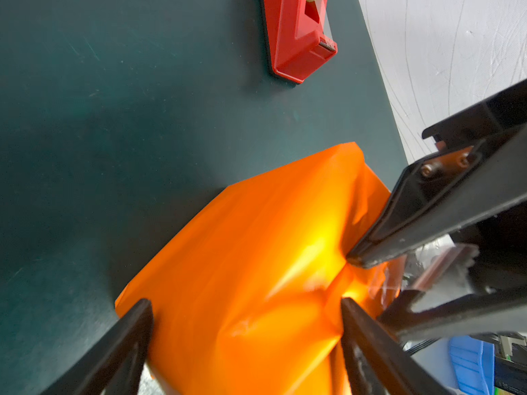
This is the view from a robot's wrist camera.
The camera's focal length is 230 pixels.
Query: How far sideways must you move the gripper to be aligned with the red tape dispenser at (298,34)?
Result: 62 millimeters to the right.
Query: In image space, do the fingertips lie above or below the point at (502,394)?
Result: Above.
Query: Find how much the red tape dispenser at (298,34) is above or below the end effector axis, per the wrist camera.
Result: 116 millimeters up.
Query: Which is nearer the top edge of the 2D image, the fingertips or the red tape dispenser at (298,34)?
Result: The red tape dispenser at (298,34).
